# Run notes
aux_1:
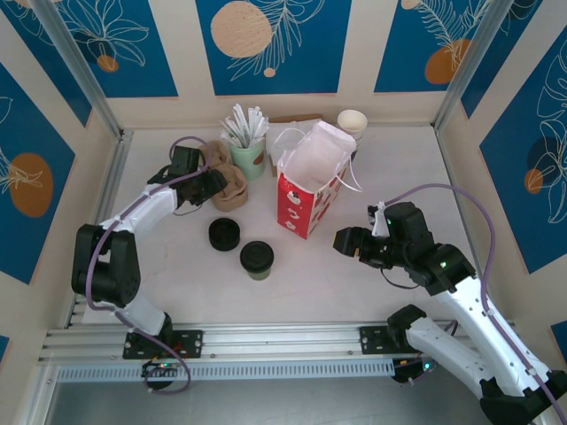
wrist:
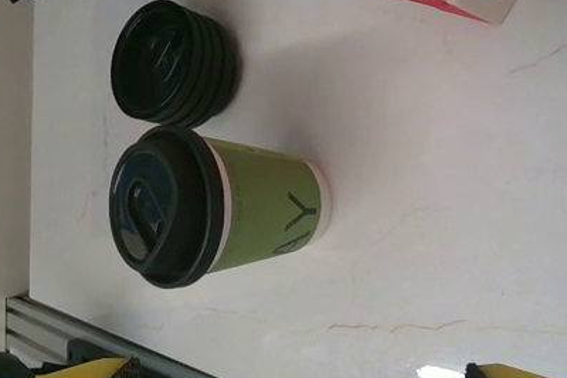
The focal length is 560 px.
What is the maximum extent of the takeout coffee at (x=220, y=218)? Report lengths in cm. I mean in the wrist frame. 12.4 centimeters
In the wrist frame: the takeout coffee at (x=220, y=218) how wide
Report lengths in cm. 7.8 centimeters
